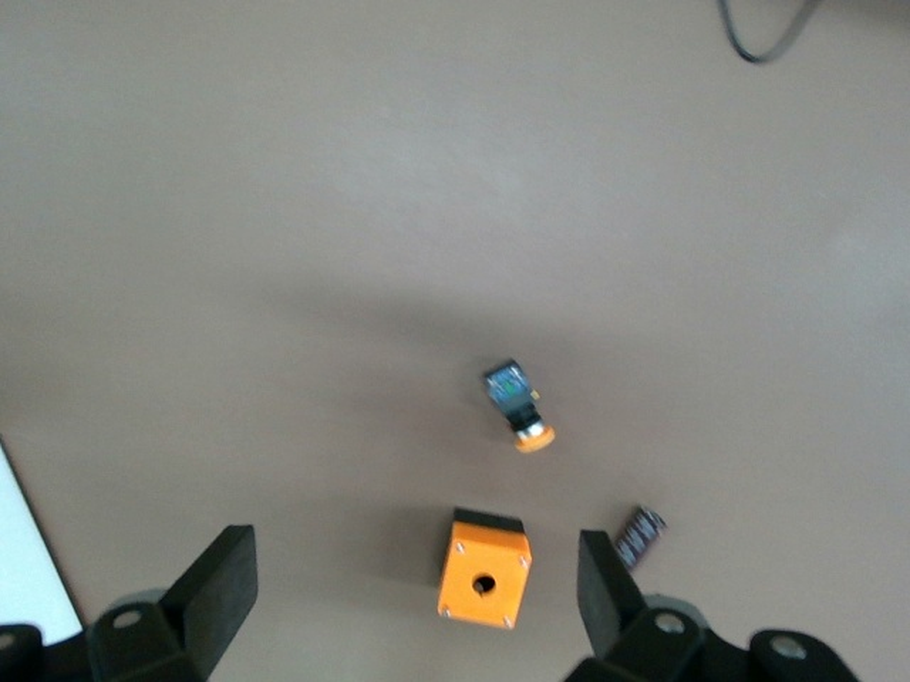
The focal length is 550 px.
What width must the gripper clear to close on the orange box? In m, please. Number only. 0.074
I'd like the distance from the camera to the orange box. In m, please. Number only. 0.492
